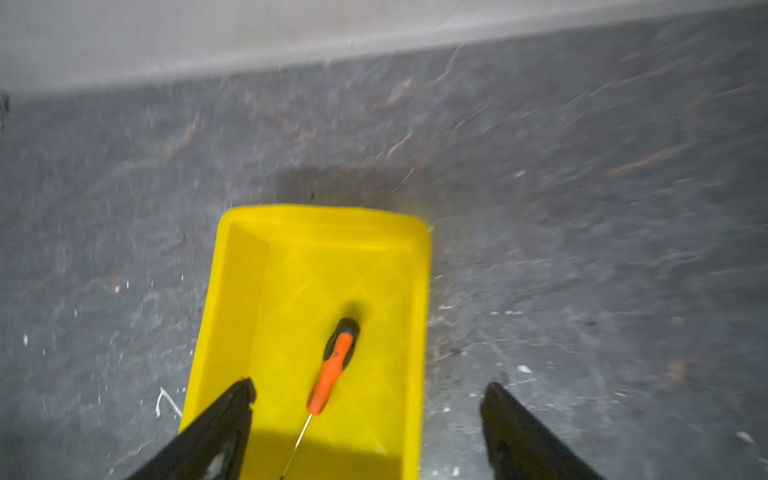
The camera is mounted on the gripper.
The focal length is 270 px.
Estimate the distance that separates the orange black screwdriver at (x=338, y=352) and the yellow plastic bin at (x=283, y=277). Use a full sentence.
The direct distance between the orange black screwdriver at (x=338, y=352) and the yellow plastic bin at (x=283, y=277) works out to 9.2 cm.
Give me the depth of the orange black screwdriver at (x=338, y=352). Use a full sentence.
The range from the camera to the orange black screwdriver at (x=338, y=352) is 24.4 cm.
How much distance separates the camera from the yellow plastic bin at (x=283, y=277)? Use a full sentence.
The depth of the yellow plastic bin at (x=283, y=277) is 28.1 cm.
